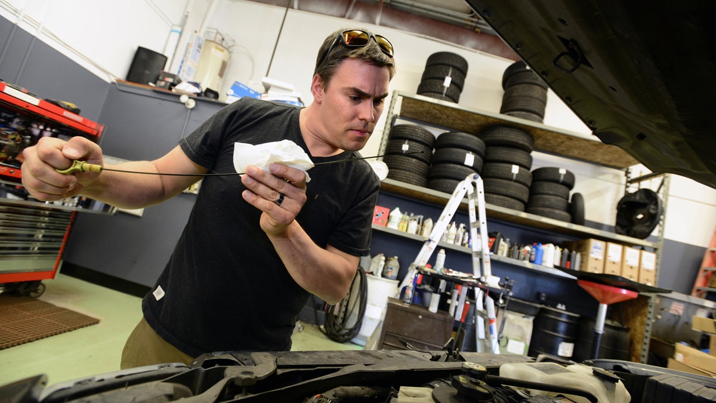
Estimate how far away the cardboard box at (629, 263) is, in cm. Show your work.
Edge pixels: (632, 247), (628, 279)
Actual span ≈ 32.7 cm
Apparent span = √((632 − 628)² + (279 − 247)²) = 32 px
Focal length ≈ 310 px
Distance from the camera = focal length × actual span / apparent span = 310 × 32.7 / 32 = 316.8 cm
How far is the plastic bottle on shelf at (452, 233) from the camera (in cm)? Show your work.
Edge pixels: (454, 221), (450, 243)
Actual span ≈ 24.5 cm
Apparent span = √((454 − 450)² + (243 − 221)²) = 22 px
Distance from the camera = focal length × actual span / apparent span = 310 × 24.5 / 22 = 345.2 cm
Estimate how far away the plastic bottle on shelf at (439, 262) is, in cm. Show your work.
Edge pixels: (443, 249), (437, 272)
Actual span ≈ 24.8 cm
Apparent span = √((443 − 437)² + (272 − 249)²) = 24 px
Distance from the camera = focal length × actual span / apparent span = 310 × 24.8 / 24 = 320.3 cm
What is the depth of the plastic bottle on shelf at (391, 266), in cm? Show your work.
Edge pixels: (395, 255), (389, 279)
Actual span ≈ 27.8 cm
Apparent span = √((395 − 389)² + (279 − 255)²) = 25 px
Distance from the camera = focal length × actual span / apparent span = 310 × 27.8 / 25 = 344.7 cm
